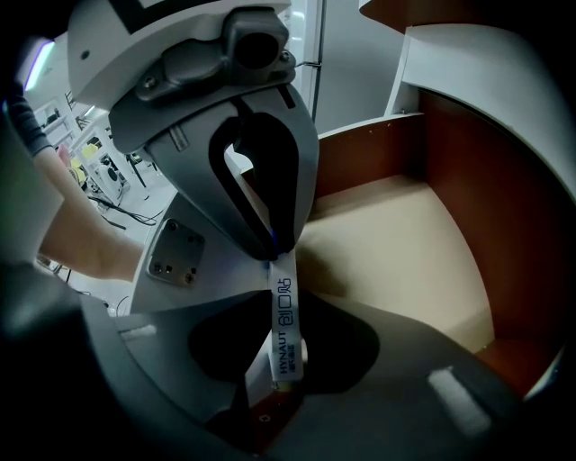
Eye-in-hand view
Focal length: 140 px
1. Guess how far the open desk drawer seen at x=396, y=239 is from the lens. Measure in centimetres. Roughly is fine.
It's 15 centimetres away.
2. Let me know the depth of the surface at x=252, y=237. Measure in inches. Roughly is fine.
I'd estimate 4 inches.
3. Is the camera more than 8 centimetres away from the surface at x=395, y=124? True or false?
True
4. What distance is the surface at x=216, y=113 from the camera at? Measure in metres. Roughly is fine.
The surface at x=216, y=113 sits about 0.07 metres away.
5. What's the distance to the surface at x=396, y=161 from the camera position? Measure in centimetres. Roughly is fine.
Close to 17 centimetres.
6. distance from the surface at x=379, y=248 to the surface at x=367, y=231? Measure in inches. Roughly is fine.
Best guess: 1 inch.
